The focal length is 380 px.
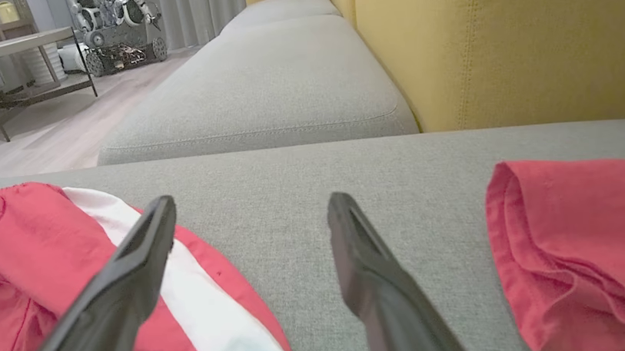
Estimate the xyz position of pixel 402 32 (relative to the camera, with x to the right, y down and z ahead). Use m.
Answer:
(0.162, -0.262, 0.731)

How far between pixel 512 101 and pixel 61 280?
21.10 inches

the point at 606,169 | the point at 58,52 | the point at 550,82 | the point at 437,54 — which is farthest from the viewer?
the point at 58,52

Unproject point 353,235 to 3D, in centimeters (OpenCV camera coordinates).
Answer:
(0.9, 1.4, 9.2)

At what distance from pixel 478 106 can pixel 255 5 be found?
2196 millimetres

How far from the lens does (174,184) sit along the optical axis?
1.208 feet

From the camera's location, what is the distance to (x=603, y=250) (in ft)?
0.697

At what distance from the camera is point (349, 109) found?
614 millimetres

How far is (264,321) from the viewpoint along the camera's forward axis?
0.666 feet

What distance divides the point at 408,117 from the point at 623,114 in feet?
0.846

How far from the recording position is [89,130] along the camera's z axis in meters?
1.732

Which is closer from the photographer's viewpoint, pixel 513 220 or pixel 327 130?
pixel 513 220

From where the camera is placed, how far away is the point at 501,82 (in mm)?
515

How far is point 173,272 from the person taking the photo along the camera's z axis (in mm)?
229

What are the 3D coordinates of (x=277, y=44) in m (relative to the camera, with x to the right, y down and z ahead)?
(-0.094, -0.351, 1.017)

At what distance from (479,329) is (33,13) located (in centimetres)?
403.6

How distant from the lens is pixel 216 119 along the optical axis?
62.0cm

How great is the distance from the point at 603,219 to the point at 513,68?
338 mm

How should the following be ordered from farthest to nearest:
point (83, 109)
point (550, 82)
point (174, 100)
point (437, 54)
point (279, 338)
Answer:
point (83, 109) → point (174, 100) → point (437, 54) → point (550, 82) → point (279, 338)

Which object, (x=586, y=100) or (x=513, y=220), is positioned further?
(x=586, y=100)

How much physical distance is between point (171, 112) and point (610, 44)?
621 mm

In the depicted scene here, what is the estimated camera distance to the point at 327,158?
1.279ft

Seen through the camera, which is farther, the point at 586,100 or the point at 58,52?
the point at 58,52
